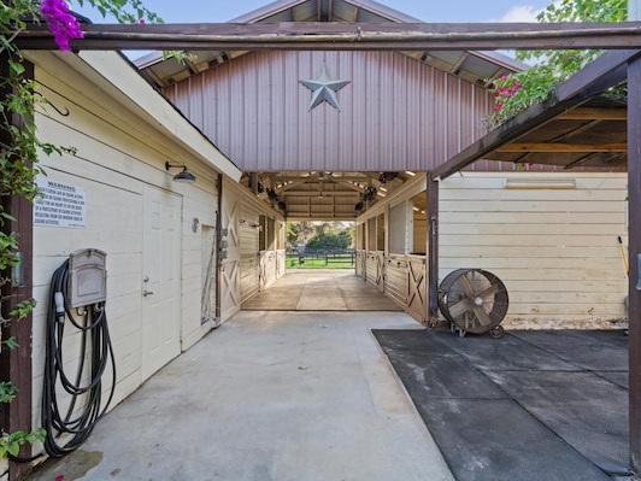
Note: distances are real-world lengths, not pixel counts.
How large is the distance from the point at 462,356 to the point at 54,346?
406cm

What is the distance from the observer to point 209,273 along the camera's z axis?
5177 millimetres

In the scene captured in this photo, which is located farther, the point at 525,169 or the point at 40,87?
the point at 525,169

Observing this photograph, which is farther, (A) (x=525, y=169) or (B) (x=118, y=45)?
(A) (x=525, y=169)

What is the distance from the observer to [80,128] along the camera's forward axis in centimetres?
235

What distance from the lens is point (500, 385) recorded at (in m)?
3.27

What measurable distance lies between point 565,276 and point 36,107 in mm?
6957

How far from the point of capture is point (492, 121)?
3640 millimetres

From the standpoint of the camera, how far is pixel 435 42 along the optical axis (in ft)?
6.06

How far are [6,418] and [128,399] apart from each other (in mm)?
1194

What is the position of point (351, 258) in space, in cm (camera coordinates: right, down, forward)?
(213, 125, 2305)

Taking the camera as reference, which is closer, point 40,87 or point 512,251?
point 40,87

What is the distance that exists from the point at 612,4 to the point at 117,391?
5010mm

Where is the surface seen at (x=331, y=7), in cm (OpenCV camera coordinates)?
(19, -393, 557)

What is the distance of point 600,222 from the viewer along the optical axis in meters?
5.57

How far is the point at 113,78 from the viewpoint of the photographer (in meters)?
2.31

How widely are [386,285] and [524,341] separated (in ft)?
14.4

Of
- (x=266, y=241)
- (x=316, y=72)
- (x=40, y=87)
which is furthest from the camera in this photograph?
(x=266, y=241)

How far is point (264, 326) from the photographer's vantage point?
5546mm

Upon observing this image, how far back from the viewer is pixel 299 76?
552cm

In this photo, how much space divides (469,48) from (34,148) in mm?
2394

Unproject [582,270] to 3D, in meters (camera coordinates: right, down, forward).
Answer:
(4.35, 0.50, 5.58)

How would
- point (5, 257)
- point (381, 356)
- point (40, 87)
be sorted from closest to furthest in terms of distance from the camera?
point (5, 257) → point (40, 87) → point (381, 356)
